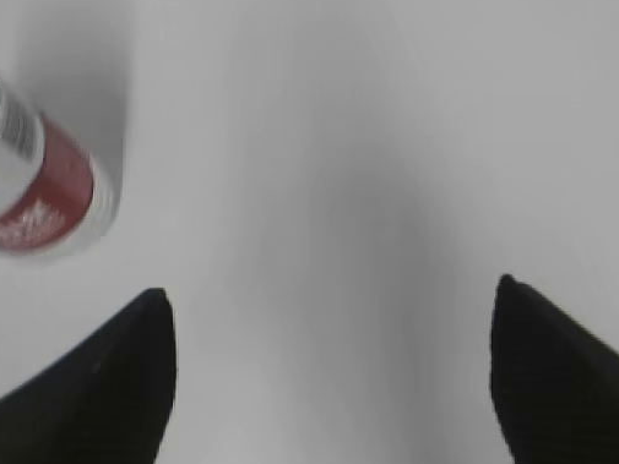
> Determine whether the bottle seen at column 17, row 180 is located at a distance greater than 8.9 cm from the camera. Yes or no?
yes
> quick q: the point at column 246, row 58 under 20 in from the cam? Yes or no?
yes
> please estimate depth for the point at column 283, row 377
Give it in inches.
11.5 in
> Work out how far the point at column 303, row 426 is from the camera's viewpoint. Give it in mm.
287 mm
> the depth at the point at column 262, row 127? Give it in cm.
32.2 cm
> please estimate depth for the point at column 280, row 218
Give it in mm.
309 mm
